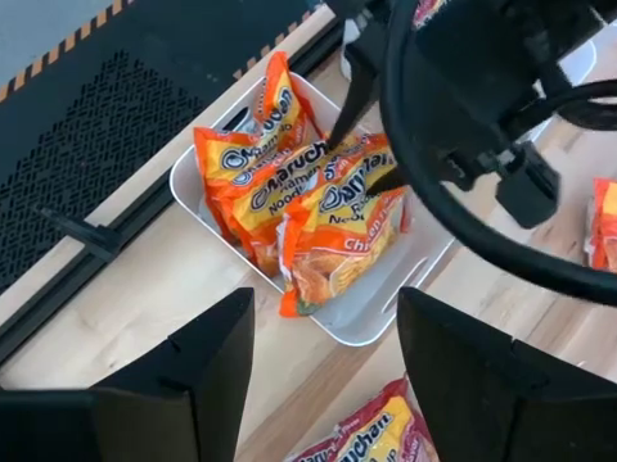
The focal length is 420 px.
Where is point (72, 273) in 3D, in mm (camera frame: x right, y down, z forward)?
(-201, 37, 343)

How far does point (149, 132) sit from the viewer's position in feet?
2.198

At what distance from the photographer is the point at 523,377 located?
0.206ft

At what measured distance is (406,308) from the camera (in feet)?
0.326

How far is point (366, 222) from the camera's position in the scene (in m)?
0.319

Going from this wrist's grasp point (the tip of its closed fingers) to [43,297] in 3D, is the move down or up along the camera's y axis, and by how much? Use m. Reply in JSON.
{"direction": "down", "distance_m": 0.035}

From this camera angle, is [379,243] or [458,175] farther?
[379,243]

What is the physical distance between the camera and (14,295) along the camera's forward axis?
13.44 inches

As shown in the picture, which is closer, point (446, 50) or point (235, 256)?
point (446, 50)

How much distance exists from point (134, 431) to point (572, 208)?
19.02 inches

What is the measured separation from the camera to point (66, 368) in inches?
13.45

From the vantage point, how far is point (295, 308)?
340mm

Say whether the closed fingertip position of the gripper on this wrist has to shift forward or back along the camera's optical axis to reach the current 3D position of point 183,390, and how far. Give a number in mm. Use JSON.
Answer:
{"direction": "back", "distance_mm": 53}

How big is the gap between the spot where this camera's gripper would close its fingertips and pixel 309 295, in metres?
0.207

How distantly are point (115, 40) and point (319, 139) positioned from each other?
0.544 m

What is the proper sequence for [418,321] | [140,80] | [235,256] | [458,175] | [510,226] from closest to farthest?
[418,321] → [458,175] → [235,256] → [510,226] → [140,80]

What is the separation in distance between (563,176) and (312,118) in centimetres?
27.5

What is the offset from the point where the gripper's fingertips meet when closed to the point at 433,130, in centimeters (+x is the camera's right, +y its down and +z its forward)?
(5.3, -6.7, 8.5)

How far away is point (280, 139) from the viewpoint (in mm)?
323

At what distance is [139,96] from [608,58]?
0.650 meters

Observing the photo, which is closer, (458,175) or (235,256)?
(458,175)

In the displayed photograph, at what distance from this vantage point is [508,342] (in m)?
0.075

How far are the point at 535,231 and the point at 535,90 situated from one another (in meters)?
0.267

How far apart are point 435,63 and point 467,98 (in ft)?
0.066

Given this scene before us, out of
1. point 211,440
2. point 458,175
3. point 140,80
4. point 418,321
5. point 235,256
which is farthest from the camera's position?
point 140,80

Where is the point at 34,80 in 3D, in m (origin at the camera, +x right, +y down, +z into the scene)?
(-0.843, -0.464, 1.229)

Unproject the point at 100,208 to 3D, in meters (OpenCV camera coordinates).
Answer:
(-0.190, -0.021, 0.370)
